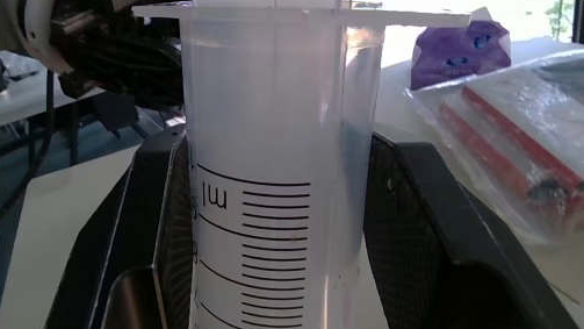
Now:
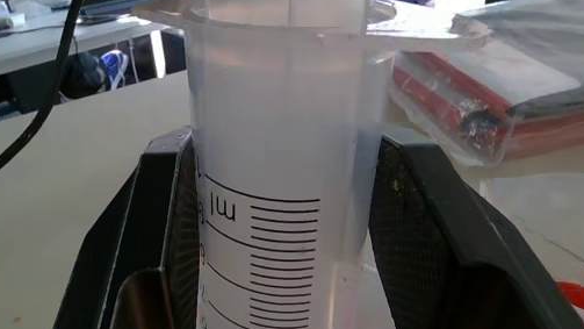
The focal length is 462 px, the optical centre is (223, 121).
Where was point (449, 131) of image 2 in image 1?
[515, 201]
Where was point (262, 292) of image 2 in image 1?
moved
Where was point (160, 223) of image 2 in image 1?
on the gripper
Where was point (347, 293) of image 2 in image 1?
on the gripper
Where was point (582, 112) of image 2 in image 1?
out of view
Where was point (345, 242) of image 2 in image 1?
on the gripper
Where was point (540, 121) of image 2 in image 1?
out of view
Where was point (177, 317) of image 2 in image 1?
on the gripper
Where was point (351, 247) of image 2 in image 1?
on the gripper
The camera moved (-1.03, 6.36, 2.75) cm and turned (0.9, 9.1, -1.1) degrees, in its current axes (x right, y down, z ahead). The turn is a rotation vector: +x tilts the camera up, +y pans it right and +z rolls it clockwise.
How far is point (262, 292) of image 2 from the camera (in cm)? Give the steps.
Same point in image 1: it moved, so can't triangulate
Depth by eye ≈ 8.5 cm
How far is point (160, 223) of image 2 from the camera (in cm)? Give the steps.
Same point in image 1: it moves with the camera, so can't triangulate
Depth by eye ≈ 6.6 cm
